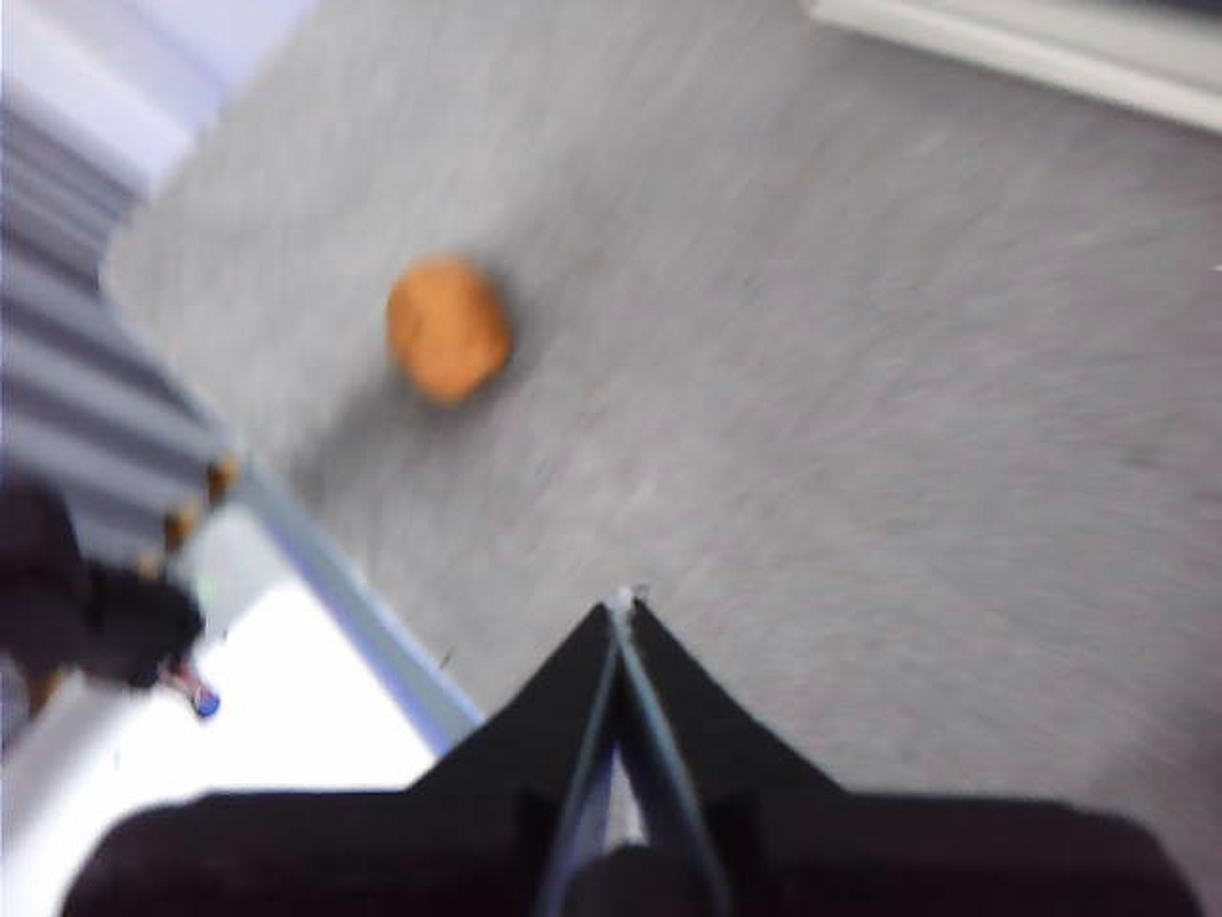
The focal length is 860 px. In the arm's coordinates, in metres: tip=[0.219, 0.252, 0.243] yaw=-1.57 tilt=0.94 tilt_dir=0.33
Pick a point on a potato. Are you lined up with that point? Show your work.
Potato: pixel (449, 329)
Where the gripper would land if it went straight down: (867, 800)
Offset right in the picture ≈ -0.182 m
Offset up in the picture ≈ 0.236 m
Picture right, in the arm's axes = (cos(yaw), sin(yaw)) = (cos(-1.57), sin(-1.57)) = (0.001, -1.000)
Picture up, in the arm's axes = (-sin(yaw), cos(yaw)) = (1.000, 0.001)
Move = offset right × picture right + offset up × picture up = -0.182 × (0.001, -1.000) + 0.236 × (1.000, 0.001) = (0.236, 0.182) m
Goal = tip + move = (0.219, 0.252) + (0.236, 0.182) = (0.455, 0.434) m
Length of the move = √(0.236² + 0.182²) = 0.298 m
Lined up (within 0.02 m)? 0.298 ≥ 0.02, so no
